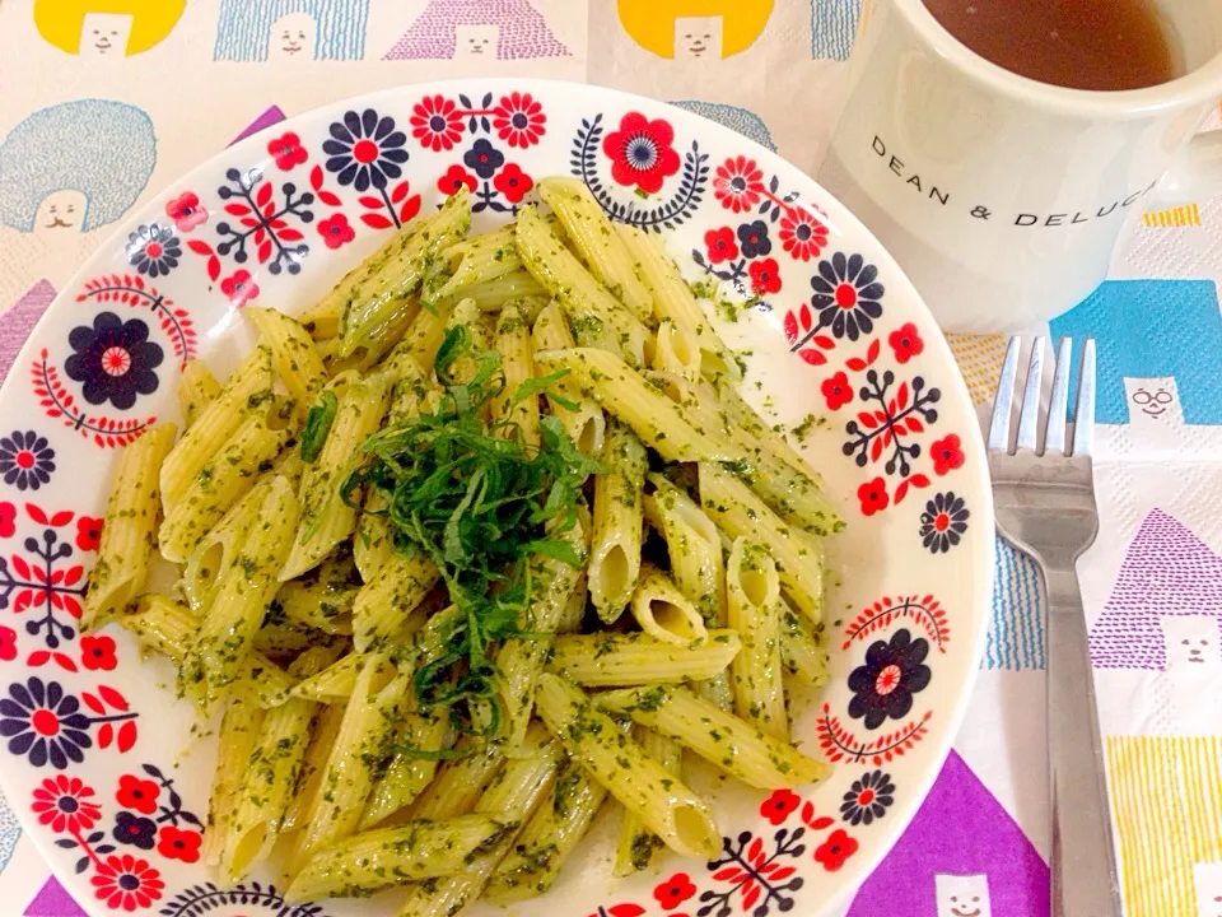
[request] width check, the pasta noodle tube seen at x=269, y=782 vs 30 millimetres: is it wider
Answer yes or no.
[reply] no
[request] The length of the pasta noodle tube seen at x=269, y=782 is what?
[reply] 55 millimetres
[request] What's the distance from my viewpoint to the pasta noodle tube seen at x=269, y=782?
[reply] 306 millimetres
